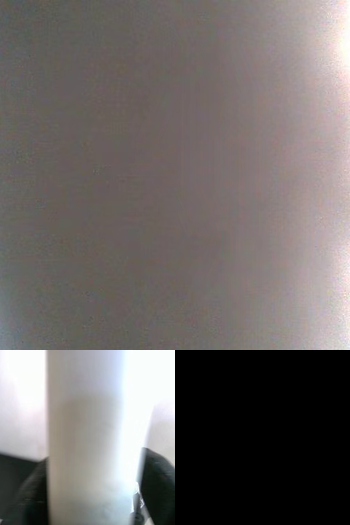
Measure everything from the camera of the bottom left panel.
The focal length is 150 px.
For this image, determine the depth of the spot at pixel (157, 473). Answer in a sentence.

The depth is 6.6 cm.

Can you see whether the spot at pixel (18, 376) or the spot at pixel (155, 464) is farther from the camera? Tell me briefly.

Farther: the spot at pixel (18, 376)

Is the spot at pixel (18, 376) located more distant from the camera compared to the spot at pixel (38, 479)? Write 1 for yes and 0 for no.

1

Estimate depth: the spot at pixel (162, 481). Tell me briefly.

Roughly 6.7 cm from the viewpoint.

What is the direct line distance between the spot at pixel (38, 479) and the spot at pixel (18, 376)? Answer in a sentence.

I get 41.6 cm.

Tell me how far into the scene the spot at pixel (168, 411) sits, measured from the camera. Tell me briefly.

Somewhere near 40.2 cm.

How far apart are the spot at pixel (162, 481) and the spot at pixel (18, 376) in real space, point to point? Tell me briefly.

Roughly 44.0 cm.

Can you measure the spot at pixel (168, 411) to the spot at pixel (157, 473)? Tell me briefly.

Looks like 39.5 cm.

